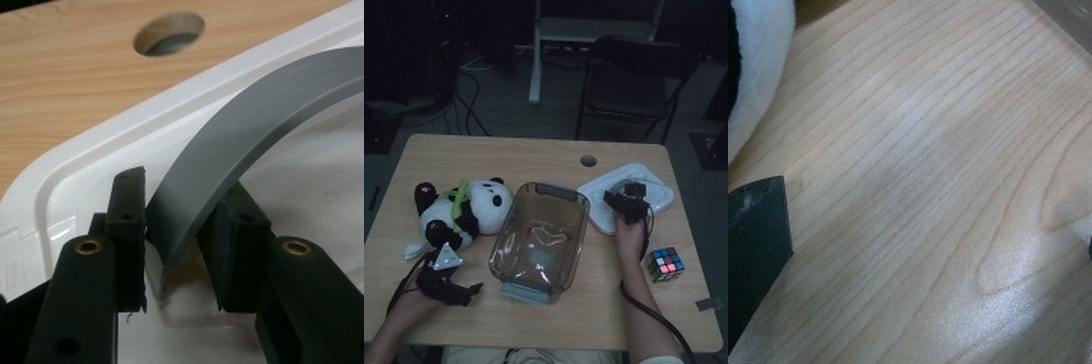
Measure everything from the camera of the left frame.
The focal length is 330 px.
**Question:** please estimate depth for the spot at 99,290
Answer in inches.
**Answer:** 2.3 inches.

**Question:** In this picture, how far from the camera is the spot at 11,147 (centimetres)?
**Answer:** 19.5 centimetres.

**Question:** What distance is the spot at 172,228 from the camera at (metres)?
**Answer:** 0.090 metres.

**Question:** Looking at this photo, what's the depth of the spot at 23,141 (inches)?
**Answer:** 7.7 inches.

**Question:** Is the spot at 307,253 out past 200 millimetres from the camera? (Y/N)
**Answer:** N.

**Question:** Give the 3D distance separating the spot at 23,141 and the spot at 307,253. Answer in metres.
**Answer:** 0.179 metres.

